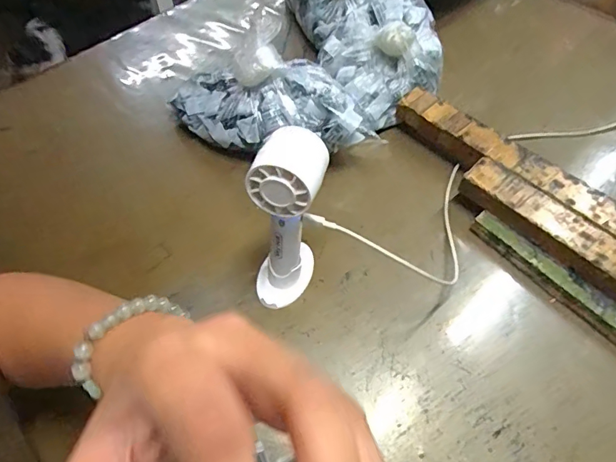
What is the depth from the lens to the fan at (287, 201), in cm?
37.4
